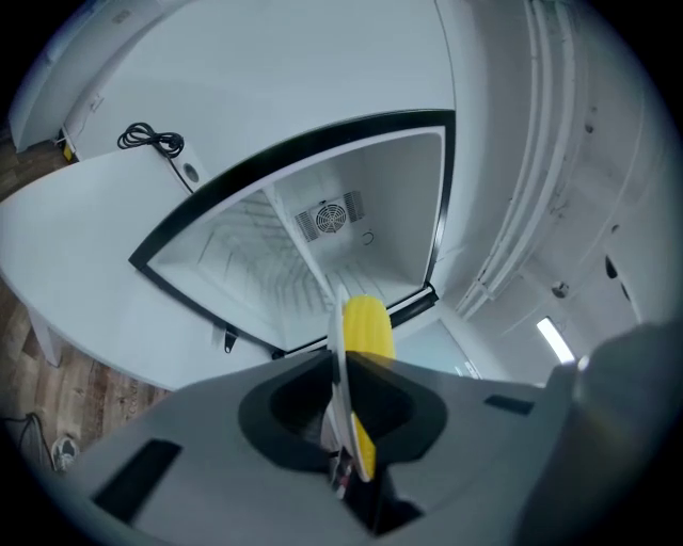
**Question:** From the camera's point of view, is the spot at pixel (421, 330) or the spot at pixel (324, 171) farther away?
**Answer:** the spot at pixel (421, 330)

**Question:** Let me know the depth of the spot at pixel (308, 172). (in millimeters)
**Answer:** 313 mm

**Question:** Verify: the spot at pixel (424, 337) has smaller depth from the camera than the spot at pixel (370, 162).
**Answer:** nope

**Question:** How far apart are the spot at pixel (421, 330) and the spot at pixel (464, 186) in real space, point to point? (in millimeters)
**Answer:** 2270 mm

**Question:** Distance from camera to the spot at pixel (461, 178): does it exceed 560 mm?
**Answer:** yep

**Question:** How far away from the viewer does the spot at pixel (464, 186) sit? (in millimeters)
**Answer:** 1061 mm

